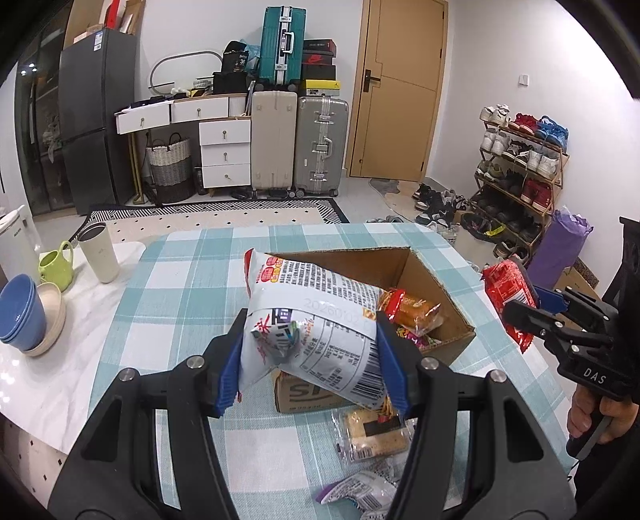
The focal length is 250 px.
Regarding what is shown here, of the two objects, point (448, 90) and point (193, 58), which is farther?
point (448, 90)

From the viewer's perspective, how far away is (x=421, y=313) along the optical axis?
32.6 centimetres

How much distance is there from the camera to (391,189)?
2901 mm

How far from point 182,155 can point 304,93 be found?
1232 millimetres

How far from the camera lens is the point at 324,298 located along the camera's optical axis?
10.5 cm

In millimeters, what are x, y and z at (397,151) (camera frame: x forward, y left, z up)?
(3154, -1204, 1407)

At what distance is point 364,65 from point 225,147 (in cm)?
203.5

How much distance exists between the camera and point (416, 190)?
3076mm

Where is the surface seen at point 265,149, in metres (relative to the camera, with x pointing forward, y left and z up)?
(1.952, 0.403, 0.862)

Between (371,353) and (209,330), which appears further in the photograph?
(209,330)

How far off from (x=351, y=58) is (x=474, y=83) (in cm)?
162.5

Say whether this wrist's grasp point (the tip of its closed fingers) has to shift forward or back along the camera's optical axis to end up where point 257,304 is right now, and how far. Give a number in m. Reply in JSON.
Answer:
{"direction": "back", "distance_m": 0.031}

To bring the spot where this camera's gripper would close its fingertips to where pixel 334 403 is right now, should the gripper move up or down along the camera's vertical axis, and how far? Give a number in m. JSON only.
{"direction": "down", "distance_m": 0.166}

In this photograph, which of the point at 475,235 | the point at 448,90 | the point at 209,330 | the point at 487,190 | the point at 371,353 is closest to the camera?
the point at 371,353

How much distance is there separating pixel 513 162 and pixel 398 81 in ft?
6.240

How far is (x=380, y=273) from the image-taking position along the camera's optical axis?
41.7 centimetres

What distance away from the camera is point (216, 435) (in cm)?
23.3

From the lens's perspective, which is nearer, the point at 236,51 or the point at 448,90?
the point at 236,51

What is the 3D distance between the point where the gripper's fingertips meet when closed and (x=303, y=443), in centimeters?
23.8

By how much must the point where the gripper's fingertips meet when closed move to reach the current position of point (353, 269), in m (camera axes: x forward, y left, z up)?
(0.272, -0.068, 0.005)

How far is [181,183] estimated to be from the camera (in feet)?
6.627

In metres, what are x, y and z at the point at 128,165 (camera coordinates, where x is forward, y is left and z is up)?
(1.957, 1.973, 0.916)

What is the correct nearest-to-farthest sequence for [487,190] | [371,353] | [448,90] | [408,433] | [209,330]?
[371,353], [408,433], [209,330], [487,190], [448,90]

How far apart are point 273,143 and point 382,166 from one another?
1.876m

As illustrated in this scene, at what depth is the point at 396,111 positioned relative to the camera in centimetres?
279.6

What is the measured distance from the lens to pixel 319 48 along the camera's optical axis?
5.525 feet

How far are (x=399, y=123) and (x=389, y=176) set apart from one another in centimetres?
80.6
